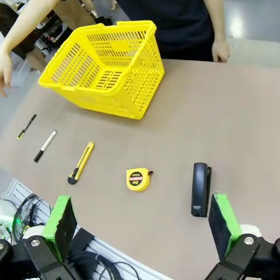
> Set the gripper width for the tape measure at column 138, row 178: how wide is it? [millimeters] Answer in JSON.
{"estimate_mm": 61}
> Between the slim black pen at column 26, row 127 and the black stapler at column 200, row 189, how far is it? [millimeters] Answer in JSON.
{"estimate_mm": 802}
